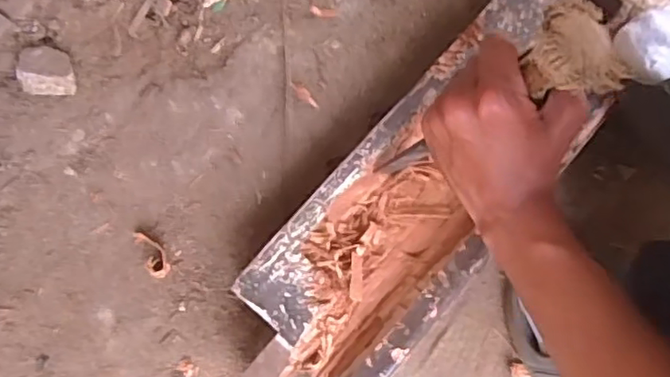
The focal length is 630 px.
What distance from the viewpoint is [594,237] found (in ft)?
1.87

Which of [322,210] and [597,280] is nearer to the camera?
[597,280]

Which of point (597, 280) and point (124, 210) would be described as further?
point (124, 210)

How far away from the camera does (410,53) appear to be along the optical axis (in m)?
0.60

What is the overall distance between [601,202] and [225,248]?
336 millimetres

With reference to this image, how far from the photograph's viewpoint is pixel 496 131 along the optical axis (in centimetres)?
38.0

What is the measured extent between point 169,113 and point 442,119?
29.4cm

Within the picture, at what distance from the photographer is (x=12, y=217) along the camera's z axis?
1.845ft

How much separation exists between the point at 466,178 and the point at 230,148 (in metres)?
0.24

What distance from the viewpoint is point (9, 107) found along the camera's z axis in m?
0.59

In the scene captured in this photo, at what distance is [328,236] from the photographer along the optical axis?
492 mm

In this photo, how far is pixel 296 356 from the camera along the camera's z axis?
465 millimetres

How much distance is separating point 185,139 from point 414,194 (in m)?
0.21

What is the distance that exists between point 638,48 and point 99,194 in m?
0.47

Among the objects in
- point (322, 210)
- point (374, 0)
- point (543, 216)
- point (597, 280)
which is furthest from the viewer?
point (374, 0)

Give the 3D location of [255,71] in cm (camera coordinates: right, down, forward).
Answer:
(-7.4, -11.0, 59.4)

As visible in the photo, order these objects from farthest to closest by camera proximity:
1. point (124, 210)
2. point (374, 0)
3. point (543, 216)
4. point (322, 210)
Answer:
1. point (374, 0)
2. point (124, 210)
3. point (322, 210)
4. point (543, 216)

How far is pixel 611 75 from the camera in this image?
35.7 cm

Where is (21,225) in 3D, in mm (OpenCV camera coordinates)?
(-276, 32, 560)

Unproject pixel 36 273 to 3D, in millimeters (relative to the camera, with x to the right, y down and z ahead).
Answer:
(-255, 73, 546)

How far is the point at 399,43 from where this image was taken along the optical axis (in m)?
0.60

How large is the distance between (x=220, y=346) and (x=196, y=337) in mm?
21
